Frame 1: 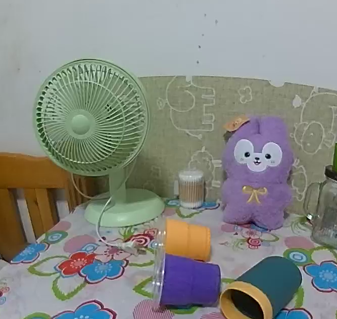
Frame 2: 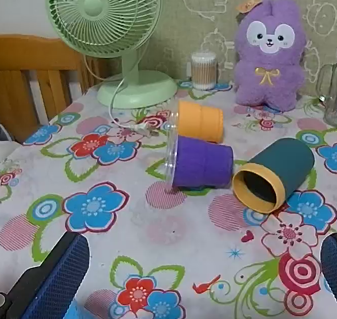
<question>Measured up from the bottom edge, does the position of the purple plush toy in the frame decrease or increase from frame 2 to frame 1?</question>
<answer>decrease</answer>
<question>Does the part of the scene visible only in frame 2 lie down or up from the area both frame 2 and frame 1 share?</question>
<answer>down</answer>
